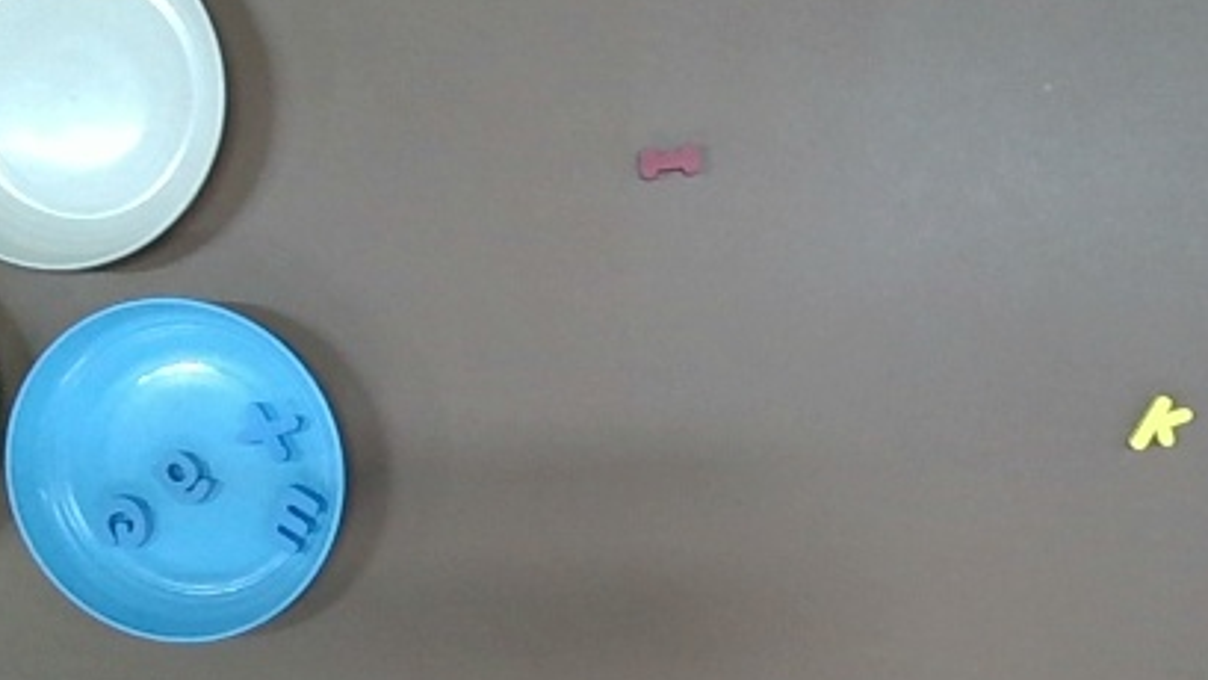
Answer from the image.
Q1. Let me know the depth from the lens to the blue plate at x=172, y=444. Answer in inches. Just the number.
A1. 26.1

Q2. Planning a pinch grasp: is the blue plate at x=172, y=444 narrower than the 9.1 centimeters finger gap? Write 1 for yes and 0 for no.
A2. 0

